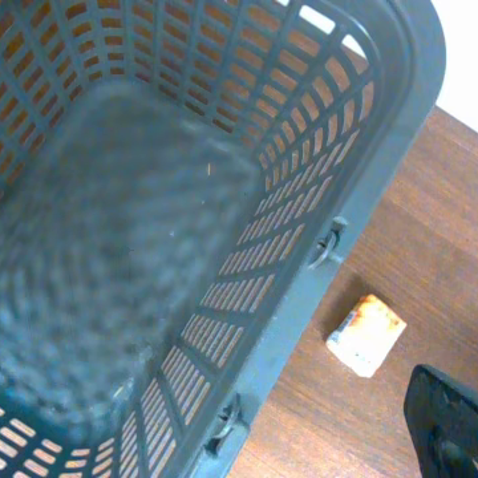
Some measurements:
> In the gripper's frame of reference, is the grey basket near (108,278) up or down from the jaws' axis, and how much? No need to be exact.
17 centimeters down
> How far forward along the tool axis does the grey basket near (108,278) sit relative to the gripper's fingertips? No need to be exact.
about 33 centimeters
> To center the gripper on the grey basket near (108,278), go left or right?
left
